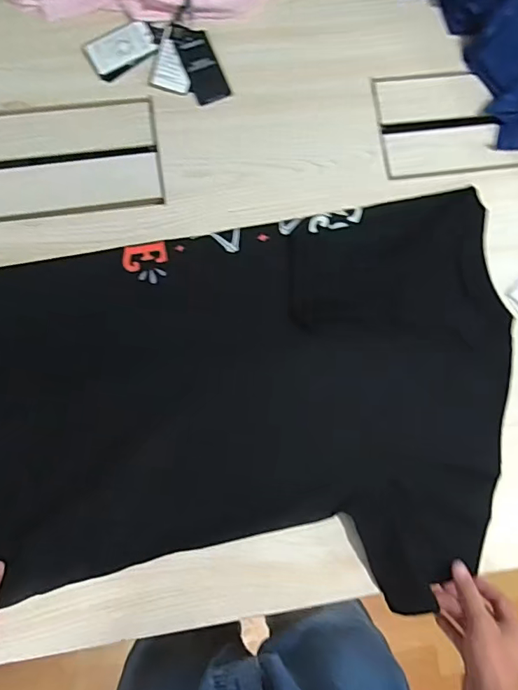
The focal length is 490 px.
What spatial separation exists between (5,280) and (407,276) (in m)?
0.493

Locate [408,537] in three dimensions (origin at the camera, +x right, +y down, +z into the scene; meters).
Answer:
(0.185, 0.239, 0.609)

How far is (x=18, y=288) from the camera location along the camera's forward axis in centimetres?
57.6

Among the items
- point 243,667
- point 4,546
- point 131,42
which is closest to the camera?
point 243,667

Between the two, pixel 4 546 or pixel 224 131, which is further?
pixel 224 131

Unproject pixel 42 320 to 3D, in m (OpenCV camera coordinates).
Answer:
(-0.264, -0.029, 0.599)

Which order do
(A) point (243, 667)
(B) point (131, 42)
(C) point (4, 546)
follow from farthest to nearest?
(B) point (131, 42), (C) point (4, 546), (A) point (243, 667)

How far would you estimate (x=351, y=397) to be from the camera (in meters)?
0.637

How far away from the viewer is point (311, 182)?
659 millimetres

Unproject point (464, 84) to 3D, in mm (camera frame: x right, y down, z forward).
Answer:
(290, -368, 693)

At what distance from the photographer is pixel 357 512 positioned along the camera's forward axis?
61.7cm

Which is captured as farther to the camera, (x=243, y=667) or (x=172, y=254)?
(x=172, y=254)

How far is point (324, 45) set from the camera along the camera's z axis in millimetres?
677

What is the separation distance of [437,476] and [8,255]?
613 mm

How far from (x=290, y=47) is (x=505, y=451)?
60.9 centimetres

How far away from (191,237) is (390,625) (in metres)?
1.198

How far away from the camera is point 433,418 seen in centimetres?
63.1

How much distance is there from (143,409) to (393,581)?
1.249 ft

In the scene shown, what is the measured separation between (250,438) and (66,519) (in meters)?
0.254

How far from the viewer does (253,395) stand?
66.8cm

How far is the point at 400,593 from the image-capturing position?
59.1 cm

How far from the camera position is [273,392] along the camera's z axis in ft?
2.176
